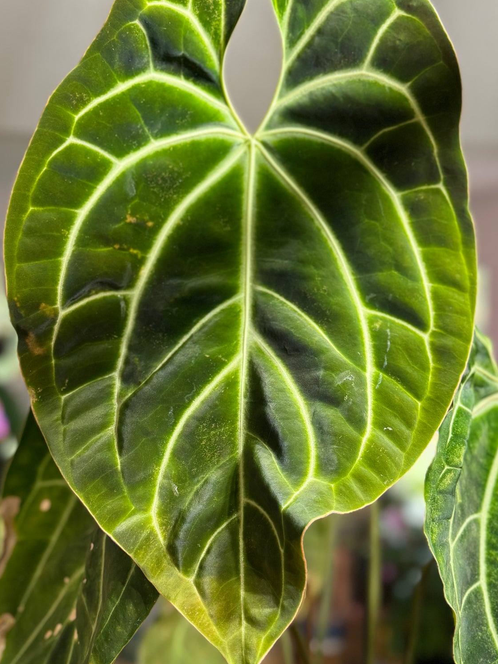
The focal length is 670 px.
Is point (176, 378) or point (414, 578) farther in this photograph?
point (414, 578)

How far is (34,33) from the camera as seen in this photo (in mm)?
1714

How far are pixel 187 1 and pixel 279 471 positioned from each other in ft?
0.90

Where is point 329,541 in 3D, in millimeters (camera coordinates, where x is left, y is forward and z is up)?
(-97, 836, -253)

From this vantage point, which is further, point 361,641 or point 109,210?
point 361,641

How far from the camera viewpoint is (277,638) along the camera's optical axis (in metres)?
0.35

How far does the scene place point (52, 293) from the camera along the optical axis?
14.5 inches

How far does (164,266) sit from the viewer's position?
0.39 metres

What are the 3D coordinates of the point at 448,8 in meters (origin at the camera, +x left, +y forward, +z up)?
(-0.55, 1.82, 0.89)

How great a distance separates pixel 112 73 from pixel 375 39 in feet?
0.50

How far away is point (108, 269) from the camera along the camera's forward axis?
1.24 feet

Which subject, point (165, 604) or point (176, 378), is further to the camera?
point (165, 604)

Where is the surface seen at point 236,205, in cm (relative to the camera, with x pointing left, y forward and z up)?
(1, 40, 8)

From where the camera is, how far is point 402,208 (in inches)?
15.0

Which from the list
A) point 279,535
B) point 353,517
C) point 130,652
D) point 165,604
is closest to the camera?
point 279,535

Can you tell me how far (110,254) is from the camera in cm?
38

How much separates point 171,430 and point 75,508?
0.20 meters

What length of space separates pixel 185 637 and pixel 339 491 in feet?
2.04

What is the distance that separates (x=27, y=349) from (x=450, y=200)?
9.7 inches

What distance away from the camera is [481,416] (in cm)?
48

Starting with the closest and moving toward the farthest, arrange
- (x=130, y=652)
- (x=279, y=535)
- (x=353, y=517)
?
(x=279, y=535) → (x=130, y=652) → (x=353, y=517)

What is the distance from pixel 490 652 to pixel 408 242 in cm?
24

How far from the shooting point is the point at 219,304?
39 cm
